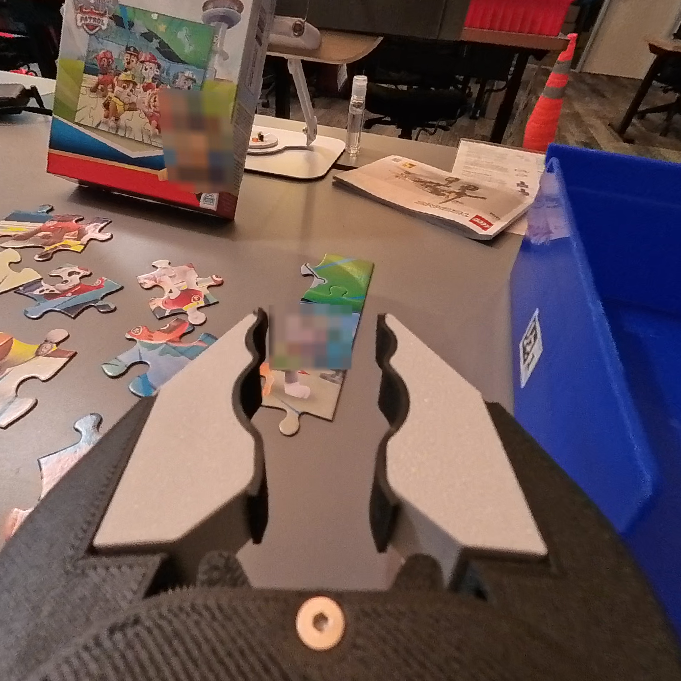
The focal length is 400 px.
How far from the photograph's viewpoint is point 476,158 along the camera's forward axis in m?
0.579

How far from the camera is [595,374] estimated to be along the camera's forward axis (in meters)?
0.128

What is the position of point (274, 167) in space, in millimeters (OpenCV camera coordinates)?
(-82, -208, 477)

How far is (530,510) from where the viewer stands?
69 millimetres

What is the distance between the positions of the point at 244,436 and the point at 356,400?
0.155m

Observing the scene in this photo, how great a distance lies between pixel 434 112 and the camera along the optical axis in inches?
75.99

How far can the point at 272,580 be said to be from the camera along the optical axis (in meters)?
0.157

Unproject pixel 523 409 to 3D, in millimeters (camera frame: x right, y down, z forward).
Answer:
(97, 37, 216)

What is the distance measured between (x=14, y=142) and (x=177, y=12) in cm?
30.1

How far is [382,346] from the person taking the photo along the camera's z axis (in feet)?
0.418

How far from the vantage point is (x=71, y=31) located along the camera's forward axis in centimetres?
34.8

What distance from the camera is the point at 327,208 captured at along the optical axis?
420mm

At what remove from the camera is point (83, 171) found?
36.0 cm

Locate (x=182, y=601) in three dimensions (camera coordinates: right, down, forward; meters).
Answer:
(-0.021, 0.034, 0.050)
